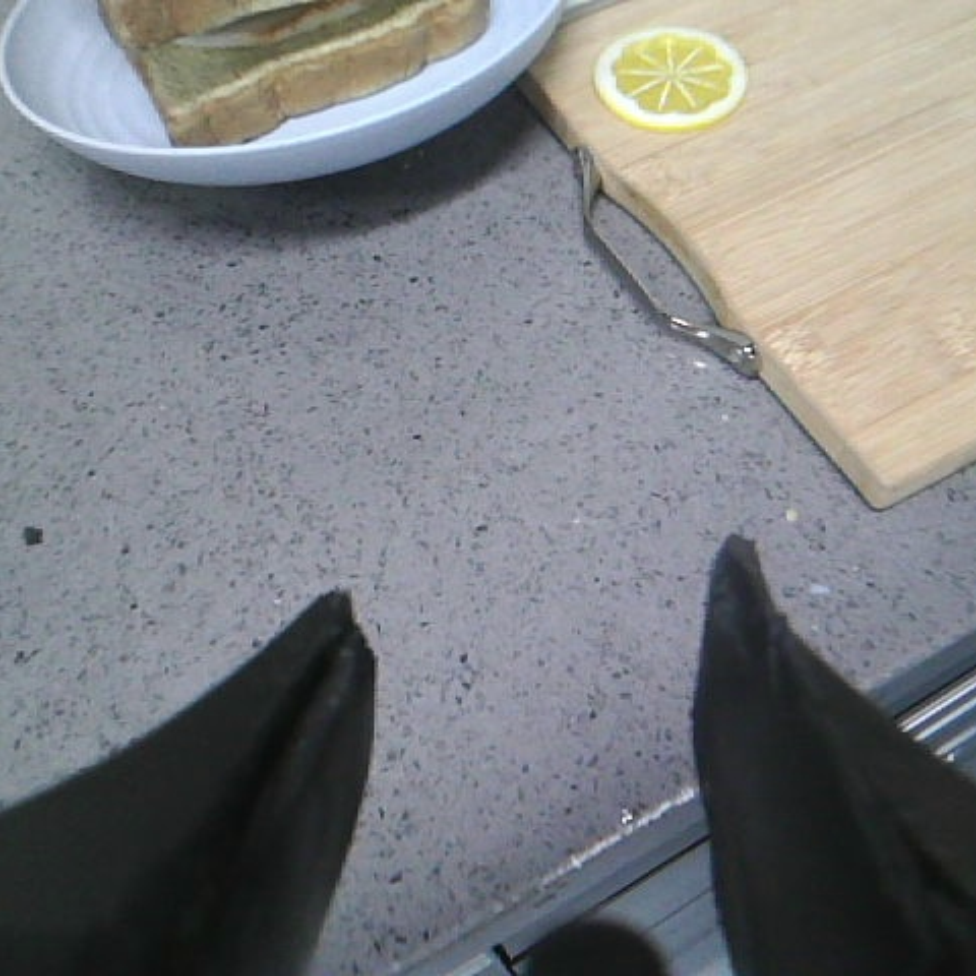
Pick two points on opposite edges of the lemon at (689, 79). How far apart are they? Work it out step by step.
Actual size ≈ 5.8 cm
Edges: (594, 79), (747, 79)
Apparent size = 747 - 594 = 153 px
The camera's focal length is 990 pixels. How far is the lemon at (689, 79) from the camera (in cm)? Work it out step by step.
Distance from the camera = focal length × actual size / apparent size = 990 × 5.8 / 153 = 37.5 cm
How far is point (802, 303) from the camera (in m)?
0.33
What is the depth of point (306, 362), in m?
0.34
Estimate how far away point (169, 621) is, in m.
0.29
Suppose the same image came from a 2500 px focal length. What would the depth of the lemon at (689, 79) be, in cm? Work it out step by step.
Distance from the camera = focal length × actual size / apparent size = 2500 × 5.8 / 153 = 94.8 cm
